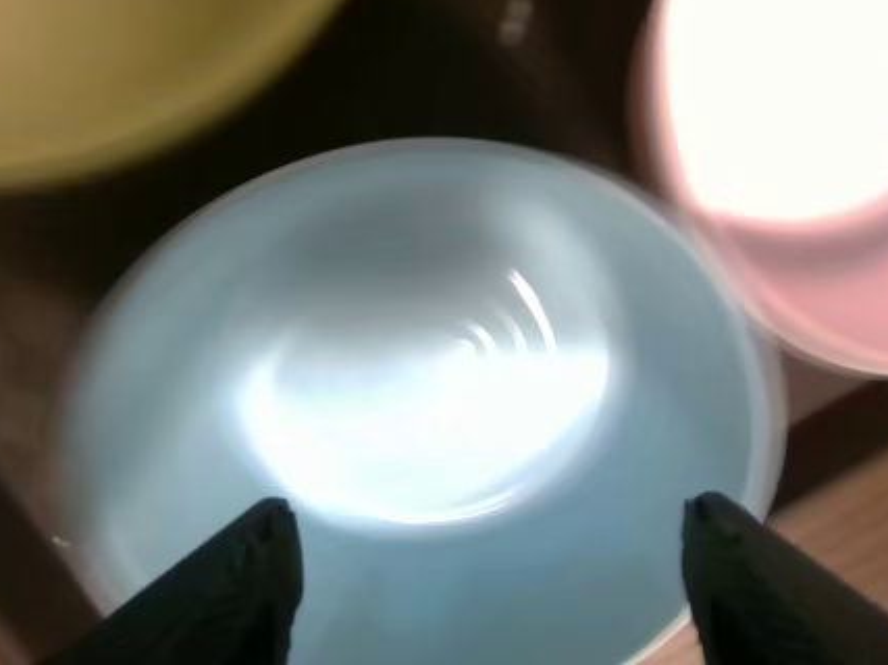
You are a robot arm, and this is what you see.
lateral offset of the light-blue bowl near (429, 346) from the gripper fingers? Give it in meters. Left 0.012 metres
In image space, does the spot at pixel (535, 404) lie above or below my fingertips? Above
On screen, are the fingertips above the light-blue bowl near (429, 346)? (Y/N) N
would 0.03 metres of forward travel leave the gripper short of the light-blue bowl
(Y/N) Y
